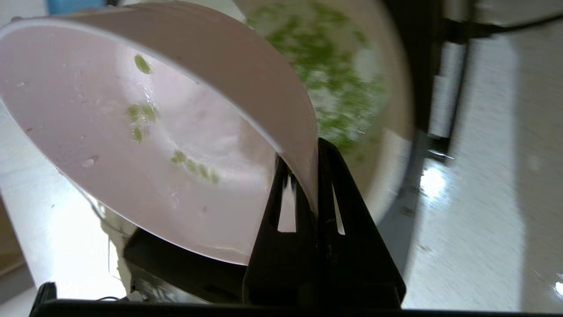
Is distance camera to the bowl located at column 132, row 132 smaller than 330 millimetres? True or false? True
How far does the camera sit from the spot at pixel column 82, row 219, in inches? Around 26.8 inches
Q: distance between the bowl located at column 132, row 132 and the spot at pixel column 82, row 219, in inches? Around 25.9 inches
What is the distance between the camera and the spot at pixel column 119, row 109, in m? Around 0.163 metres
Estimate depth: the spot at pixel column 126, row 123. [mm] Around 169 millimetres
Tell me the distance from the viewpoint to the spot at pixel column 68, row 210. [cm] Around 70.0 centimetres
